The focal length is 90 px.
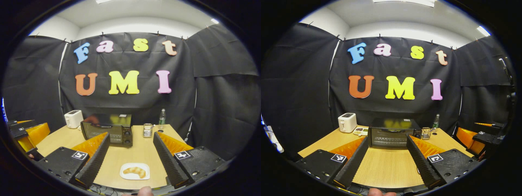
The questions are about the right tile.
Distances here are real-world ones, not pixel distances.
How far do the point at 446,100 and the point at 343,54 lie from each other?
1428 mm

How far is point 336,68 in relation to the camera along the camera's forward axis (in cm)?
82.0

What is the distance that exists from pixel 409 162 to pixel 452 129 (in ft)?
2.949

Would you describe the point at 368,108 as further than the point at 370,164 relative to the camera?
Yes

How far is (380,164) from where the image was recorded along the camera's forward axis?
307 mm

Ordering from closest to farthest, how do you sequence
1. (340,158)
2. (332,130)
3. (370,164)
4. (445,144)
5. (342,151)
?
1. (340,158)
2. (342,151)
3. (370,164)
4. (445,144)
5. (332,130)

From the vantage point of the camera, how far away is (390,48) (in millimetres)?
908

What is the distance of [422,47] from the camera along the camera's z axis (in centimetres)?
92.7

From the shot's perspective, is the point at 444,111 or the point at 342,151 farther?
the point at 444,111

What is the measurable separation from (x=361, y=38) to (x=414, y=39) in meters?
0.728

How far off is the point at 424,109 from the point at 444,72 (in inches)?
23.42

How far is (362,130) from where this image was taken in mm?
685

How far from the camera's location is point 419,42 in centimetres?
92.5

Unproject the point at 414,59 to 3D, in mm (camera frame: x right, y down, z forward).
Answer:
(268, -519, 924)

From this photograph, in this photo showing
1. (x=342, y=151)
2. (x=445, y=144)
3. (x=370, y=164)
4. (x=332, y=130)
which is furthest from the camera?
(x=332, y=130)

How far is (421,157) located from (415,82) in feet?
3.048

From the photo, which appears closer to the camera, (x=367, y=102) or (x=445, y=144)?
(x=445, y=144)

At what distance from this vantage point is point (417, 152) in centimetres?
8.2

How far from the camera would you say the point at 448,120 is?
0.873 meters

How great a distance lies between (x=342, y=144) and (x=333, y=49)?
114.4cm

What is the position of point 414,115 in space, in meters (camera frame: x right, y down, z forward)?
(0.257, 0.212, 0.907)

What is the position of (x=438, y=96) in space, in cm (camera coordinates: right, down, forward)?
(54.6, -2.0, 91.6)

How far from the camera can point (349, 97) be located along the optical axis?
0.888m
